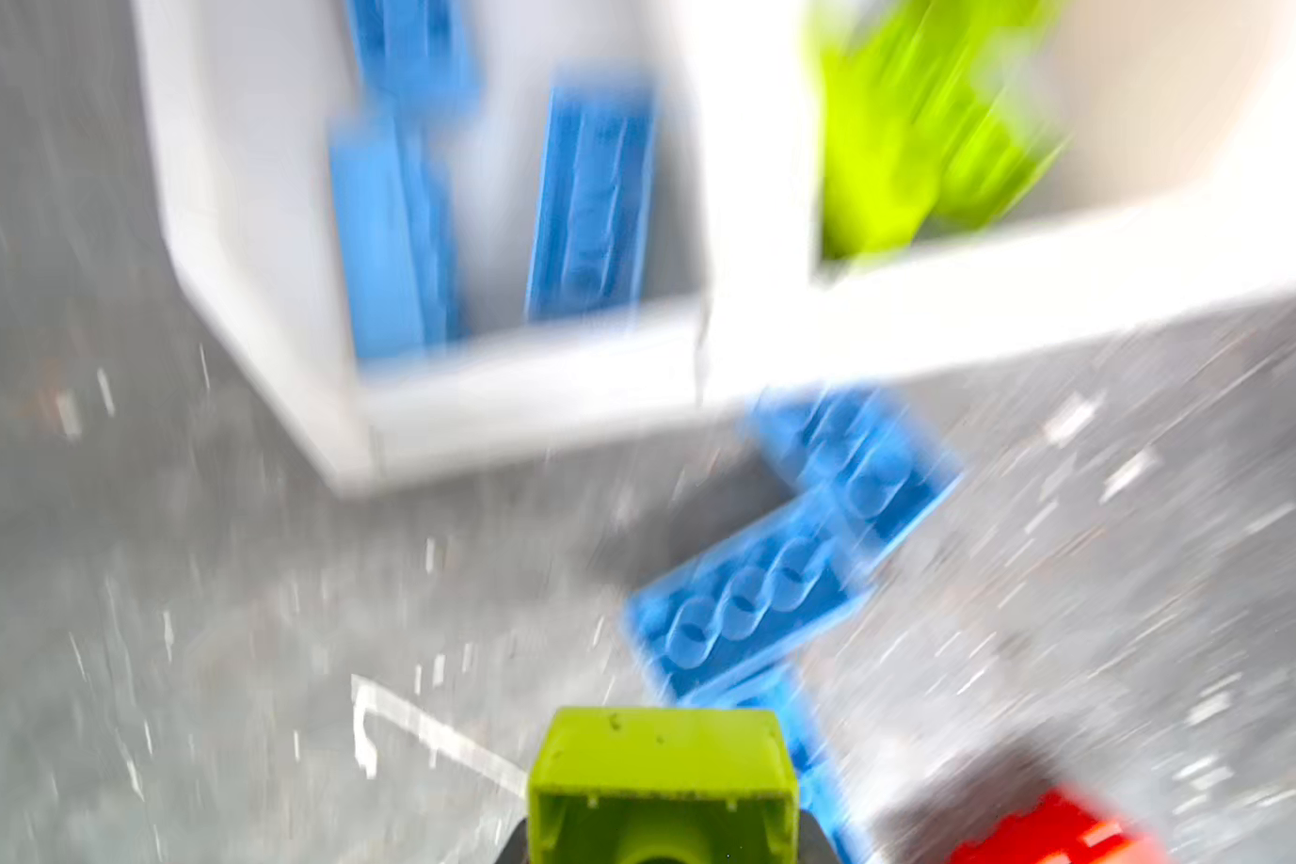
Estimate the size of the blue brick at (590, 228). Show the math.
Actual size ≈ 6.2 cm
Opposite edges: (582, 314), (605, 88)
Size in pixels = √((605 - 582)² + (314 - 88)²) = 227 px
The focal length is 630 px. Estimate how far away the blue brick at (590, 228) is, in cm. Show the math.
Distance = focal length · actual size / size in pixels = 630 · 6.2 / 227 = 17.2 cm
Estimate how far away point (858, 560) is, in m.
0.177
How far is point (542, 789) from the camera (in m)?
0.074
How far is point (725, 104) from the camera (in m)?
0.127
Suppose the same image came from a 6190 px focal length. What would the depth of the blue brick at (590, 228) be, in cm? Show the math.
Distance = focal length · actual size / size in pixels = 6190 · 6.2 / 227 = 169.1 cm
